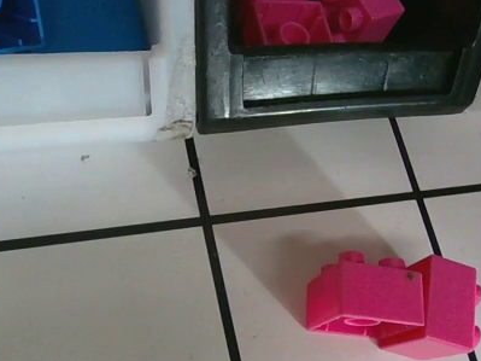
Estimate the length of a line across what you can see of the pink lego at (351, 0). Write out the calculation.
Actual span ≈ 3.3 cm
Endpoints: (321, 0), (398, 0)
Span in pixels = 398 - 321 = 77 px
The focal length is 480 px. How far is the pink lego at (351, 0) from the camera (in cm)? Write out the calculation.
Depth = focal length * actual span / span in pixels = 480 * 3.3 / 77 = 20.6 cm
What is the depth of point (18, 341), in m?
0.156
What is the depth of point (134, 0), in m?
0.167
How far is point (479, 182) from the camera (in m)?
0.230
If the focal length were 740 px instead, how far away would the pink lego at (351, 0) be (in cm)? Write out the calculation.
Depth = focal length * actual span / span in pixels = 740 * 3.3 / 77 = 31.7 cm
